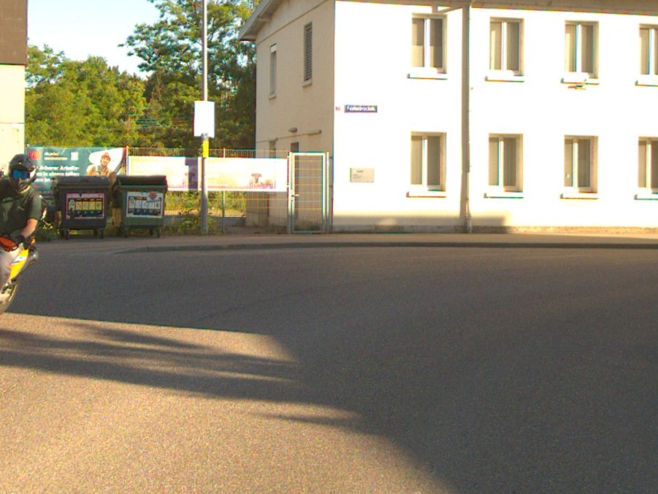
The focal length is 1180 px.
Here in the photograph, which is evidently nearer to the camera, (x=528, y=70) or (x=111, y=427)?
(x=111, y=427)

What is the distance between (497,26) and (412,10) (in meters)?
2.63

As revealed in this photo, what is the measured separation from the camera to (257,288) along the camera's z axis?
656 inches

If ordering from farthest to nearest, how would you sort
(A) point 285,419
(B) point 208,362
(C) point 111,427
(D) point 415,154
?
(D) point 415,154 → (B) point 208,362 → (A) point 285,419 → (C) point 111,427

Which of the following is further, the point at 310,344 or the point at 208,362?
the point at 310,344

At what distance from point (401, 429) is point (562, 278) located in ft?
43.7

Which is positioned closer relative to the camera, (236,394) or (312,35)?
(236,394)

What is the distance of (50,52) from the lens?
6015 centimetres

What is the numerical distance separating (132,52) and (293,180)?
1480 inches

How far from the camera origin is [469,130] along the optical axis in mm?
31982

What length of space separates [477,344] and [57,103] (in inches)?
1701

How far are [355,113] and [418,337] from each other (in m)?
19.6

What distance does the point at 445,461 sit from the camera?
688 centimetres

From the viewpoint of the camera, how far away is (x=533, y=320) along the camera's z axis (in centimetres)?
1424

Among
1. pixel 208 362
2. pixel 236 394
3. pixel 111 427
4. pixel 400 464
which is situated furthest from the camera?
pixel 208 362

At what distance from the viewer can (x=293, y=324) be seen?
12.9 meters

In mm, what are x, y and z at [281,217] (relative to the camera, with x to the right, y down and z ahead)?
(-1536, -902, 37894)

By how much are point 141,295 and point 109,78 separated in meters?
49.3

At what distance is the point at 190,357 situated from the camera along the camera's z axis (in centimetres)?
1026

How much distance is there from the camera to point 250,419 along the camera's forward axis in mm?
7831

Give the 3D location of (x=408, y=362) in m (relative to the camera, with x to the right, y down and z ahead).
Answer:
(0.69, 0.97, 10.49)

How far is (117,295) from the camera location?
589 inches

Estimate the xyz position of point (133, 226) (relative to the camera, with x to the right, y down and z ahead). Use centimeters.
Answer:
(-471, -47, 2824)
